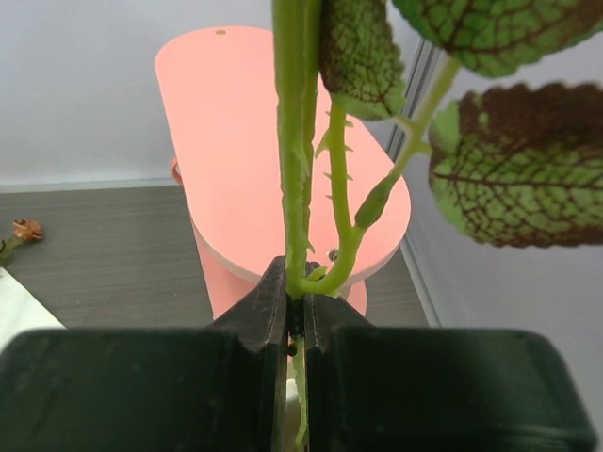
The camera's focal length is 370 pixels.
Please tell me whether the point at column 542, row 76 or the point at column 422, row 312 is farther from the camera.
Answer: the point at column 422, row 312
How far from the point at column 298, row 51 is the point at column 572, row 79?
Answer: 44.7 cm
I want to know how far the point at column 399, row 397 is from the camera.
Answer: 3.0 cm
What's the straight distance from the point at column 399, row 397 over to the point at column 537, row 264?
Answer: 52.0 cm
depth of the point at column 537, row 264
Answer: 46.2 cm
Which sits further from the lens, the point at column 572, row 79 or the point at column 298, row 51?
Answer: the point at column 572, row 79
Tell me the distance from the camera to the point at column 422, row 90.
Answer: 69.9 cm
